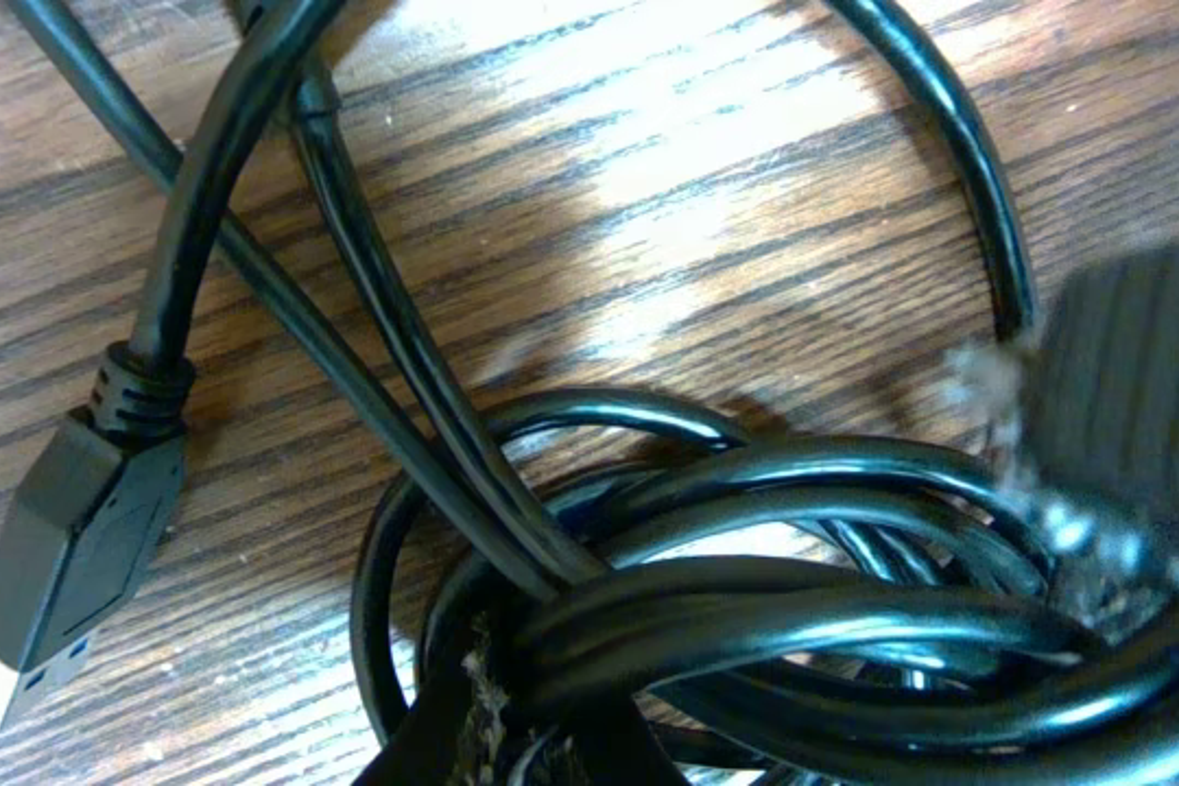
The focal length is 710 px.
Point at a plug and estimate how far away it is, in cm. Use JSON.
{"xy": [92, 505], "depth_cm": 7.4}
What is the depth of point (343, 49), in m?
0.07
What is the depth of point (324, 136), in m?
0.07
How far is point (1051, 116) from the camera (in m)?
0.09
